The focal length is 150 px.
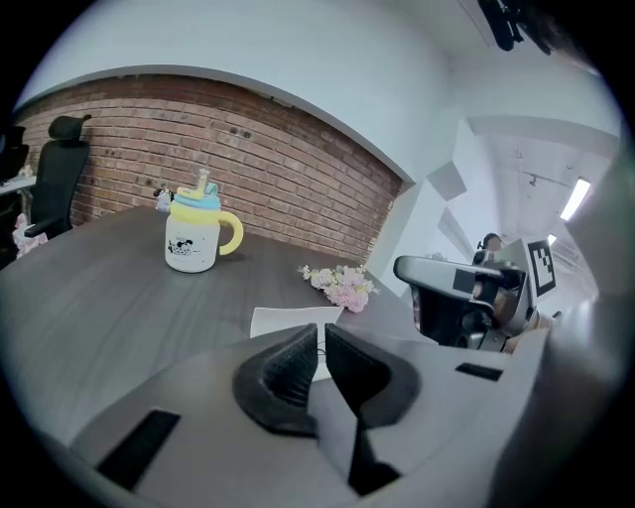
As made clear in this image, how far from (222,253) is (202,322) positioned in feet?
0.644

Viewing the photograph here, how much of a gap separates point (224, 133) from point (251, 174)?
0.250 m

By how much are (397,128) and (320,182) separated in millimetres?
593

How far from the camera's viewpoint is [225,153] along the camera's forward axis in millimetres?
579

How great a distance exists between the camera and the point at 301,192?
791mm

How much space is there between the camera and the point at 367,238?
1076 mm

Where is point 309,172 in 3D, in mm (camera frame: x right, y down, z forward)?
(-50, -443, 760)

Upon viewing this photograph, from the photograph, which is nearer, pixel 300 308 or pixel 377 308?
pixel 300 308

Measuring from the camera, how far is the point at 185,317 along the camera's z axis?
173 mm

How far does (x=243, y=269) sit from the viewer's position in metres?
0.370

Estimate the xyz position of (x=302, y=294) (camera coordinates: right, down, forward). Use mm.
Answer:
(-41, 106, 375)

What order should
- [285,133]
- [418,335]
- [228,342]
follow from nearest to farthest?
[228,342], [418,335], [285,133]

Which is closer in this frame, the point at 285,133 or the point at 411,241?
the point at 285,133

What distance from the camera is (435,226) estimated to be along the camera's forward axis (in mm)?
1033

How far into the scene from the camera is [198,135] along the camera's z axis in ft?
1.610

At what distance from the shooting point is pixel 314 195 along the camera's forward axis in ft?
2.698

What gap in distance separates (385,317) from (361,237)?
2.380 ft

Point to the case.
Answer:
(289, 320)
